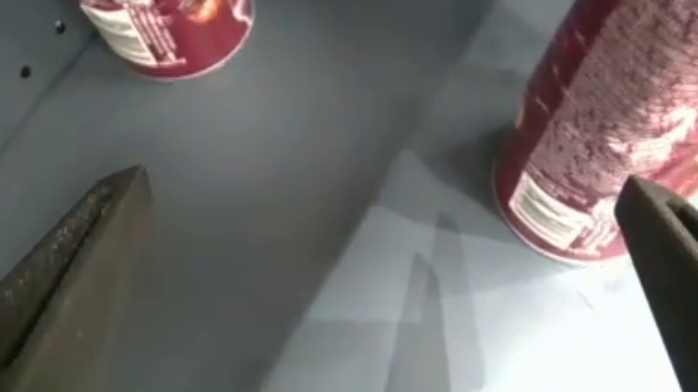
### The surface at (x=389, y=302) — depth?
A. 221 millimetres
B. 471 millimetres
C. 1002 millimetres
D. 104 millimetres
A.

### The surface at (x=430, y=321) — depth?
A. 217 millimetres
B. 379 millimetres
A.

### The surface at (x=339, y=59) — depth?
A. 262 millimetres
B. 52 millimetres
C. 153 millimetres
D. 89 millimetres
A.

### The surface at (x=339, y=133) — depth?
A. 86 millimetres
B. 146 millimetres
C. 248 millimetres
C.

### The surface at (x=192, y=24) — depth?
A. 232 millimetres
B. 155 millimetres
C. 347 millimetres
A.

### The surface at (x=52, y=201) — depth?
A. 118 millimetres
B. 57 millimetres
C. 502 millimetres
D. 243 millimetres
D.

